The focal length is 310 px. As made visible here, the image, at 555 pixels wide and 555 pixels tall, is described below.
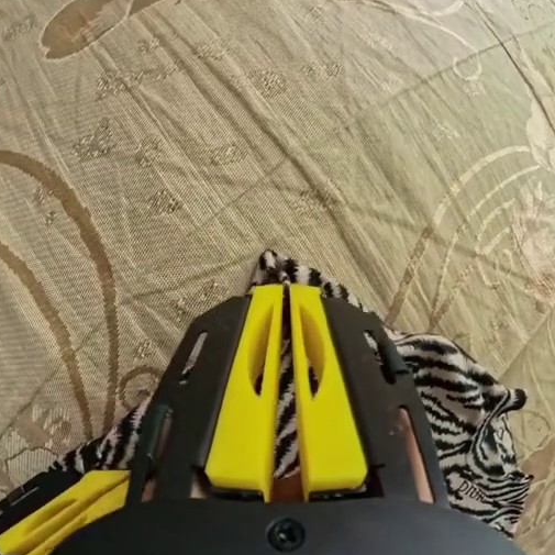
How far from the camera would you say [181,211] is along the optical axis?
22.3cm

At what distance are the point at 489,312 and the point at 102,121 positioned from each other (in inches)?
15.68

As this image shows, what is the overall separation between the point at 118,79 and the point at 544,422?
0.631m

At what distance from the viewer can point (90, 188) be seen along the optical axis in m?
0.211

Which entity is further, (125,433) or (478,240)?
(478,240)

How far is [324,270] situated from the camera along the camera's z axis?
0.240 m

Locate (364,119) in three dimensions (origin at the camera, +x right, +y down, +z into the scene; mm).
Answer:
(74, -140, 243)

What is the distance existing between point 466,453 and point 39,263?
443mm

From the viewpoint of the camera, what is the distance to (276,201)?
0.234 metres

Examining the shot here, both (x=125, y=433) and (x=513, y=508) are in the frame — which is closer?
(x=125, y=433)

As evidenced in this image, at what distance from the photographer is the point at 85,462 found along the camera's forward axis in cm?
18.6

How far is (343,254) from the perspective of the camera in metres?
0.243

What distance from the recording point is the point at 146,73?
8.46 inches

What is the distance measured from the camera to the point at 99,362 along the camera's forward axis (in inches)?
8.28

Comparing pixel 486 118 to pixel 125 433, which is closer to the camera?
pixel 125 433

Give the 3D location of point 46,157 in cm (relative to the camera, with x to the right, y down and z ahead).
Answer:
(-19.2, -10.2, 20.4)

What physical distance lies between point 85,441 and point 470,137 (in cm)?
46.0

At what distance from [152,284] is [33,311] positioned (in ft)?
0.352

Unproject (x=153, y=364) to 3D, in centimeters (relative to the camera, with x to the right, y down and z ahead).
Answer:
(-9.5, 6.4, 21.7)

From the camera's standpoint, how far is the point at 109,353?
0.696ft

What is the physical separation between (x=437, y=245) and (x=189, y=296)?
219 mm
